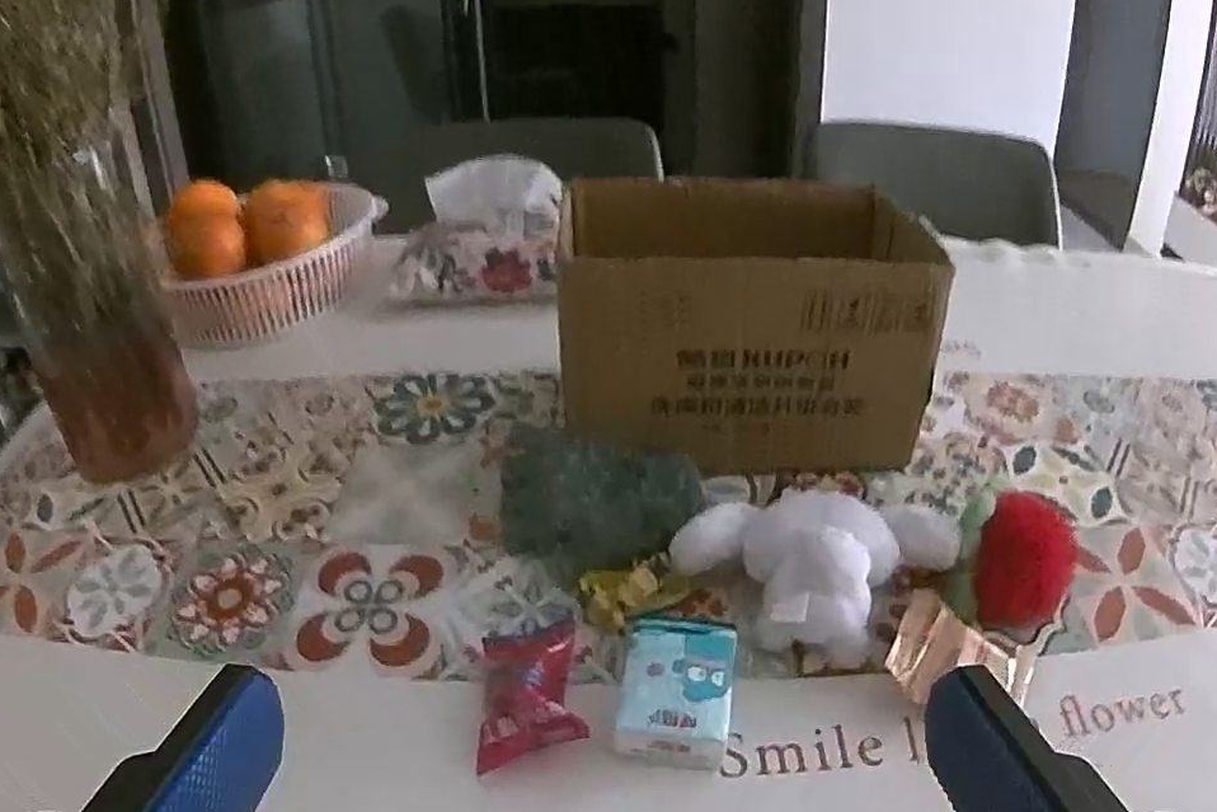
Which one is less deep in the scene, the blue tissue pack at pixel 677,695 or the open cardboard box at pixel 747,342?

The blue tissue pack

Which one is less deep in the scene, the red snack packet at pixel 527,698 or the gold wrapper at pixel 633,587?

The red snack packet

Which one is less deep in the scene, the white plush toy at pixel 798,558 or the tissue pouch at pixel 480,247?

The white plush toy

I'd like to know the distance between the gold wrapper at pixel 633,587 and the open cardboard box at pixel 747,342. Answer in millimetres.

About 154 mm

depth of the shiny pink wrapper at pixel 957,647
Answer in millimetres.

About 345 mm

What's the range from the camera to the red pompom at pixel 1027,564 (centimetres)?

About 36.9 cm

